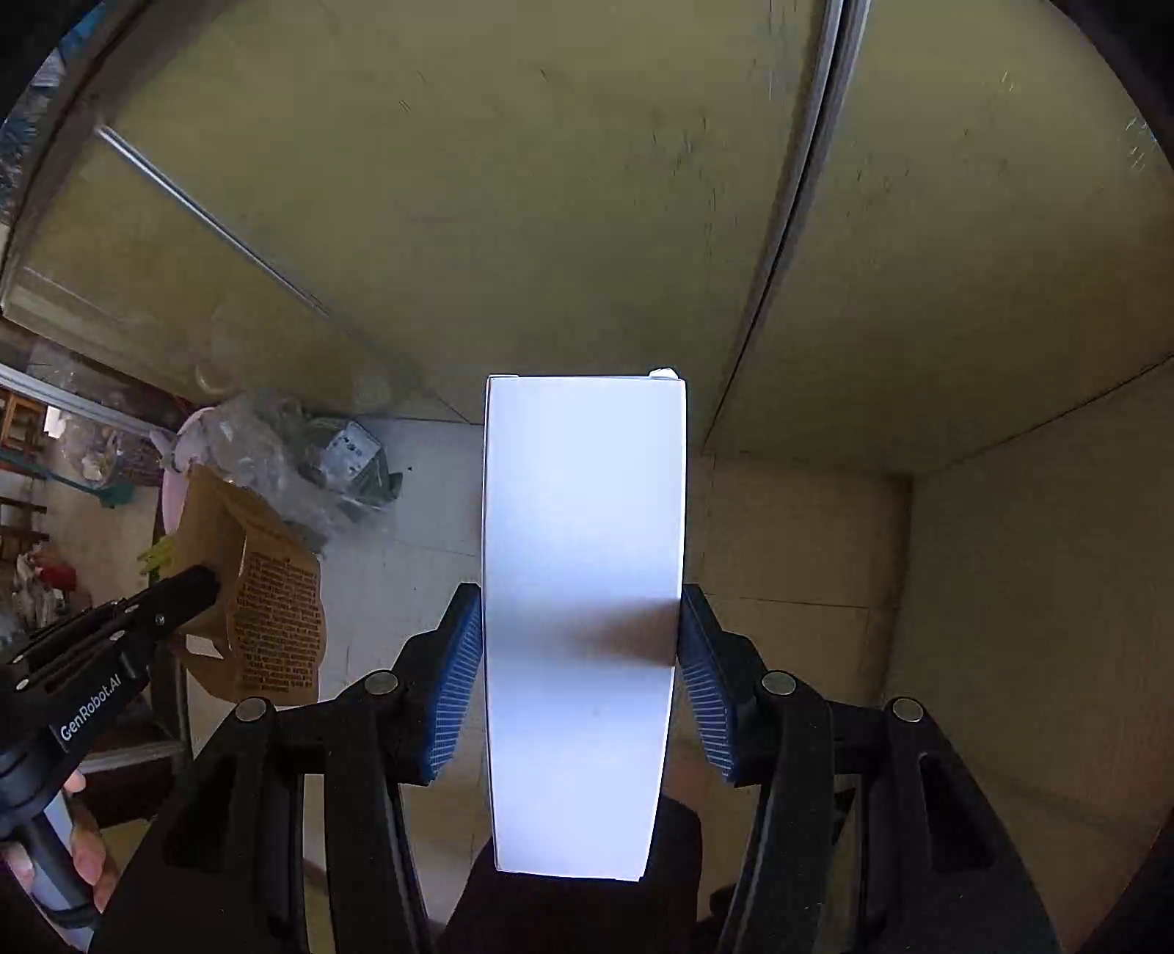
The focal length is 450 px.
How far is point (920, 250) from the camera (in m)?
0.167
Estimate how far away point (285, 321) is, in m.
0.369
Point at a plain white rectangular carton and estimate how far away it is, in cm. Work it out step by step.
Pixel: (579, 550)
Endpoints: (483, 622), (677, 626)
Apparent size = √((677 − 483)² + (626 − 622)²) = 194 px
Real size ≈ 4.8 cm
Distance = focal length × real size / apparent size = 450 × 4.8 / 194 = 11.1 cm
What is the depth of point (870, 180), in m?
0.139
